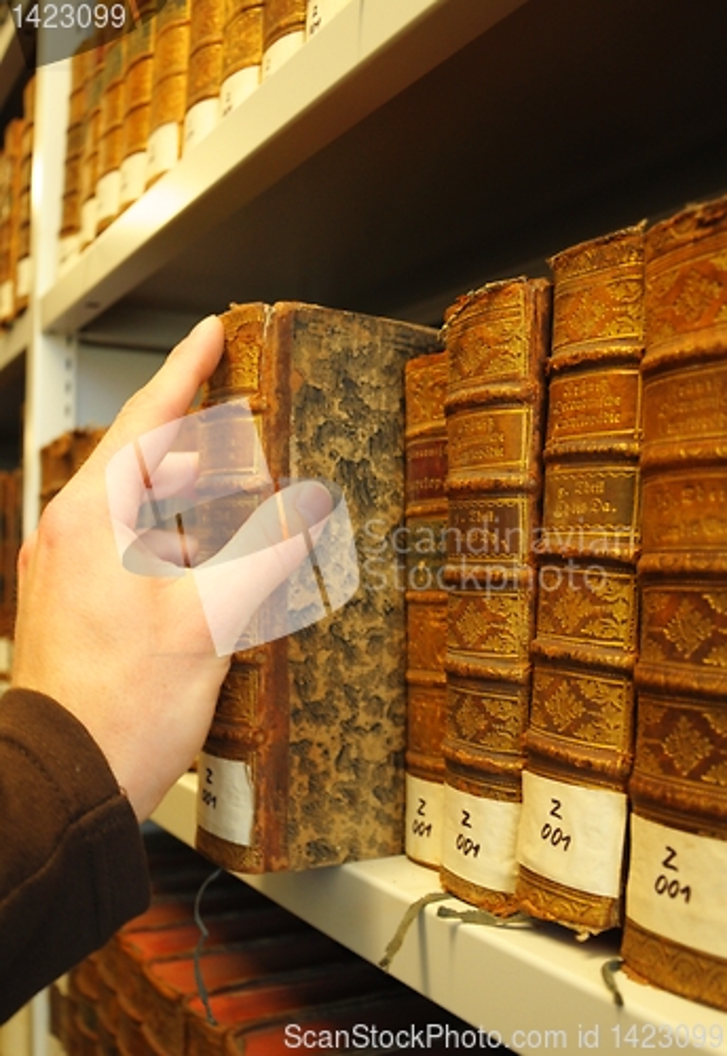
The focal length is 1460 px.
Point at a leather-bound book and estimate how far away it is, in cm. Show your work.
Pixel: (588, 592)
Edges: (575, 928), (601, 237)
Apparent size = √((601 − 575)² + (928 − 237)²) = 691 px
Actual size ≈ 20.6 cm
Distance from the camera = focal length × actual size ÷ apparent size = 1460 × 20.6 ÷ 691 = 43.5 cm
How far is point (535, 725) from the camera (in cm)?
44.6
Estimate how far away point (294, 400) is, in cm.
49.8
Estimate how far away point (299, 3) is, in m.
0.552
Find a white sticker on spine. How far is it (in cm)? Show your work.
Pixel: (573, 835)
Edges: (523, 776), (620, 892)
Apparent size = √((620 − 523)² + (892 − 776)²) = 151 px
Actual size ≈ 4.5 cm
Distance from the camera = focal length × actual size ÷ apparent size = 1460 × 4.5 ÷ 151 = 43.5 cm
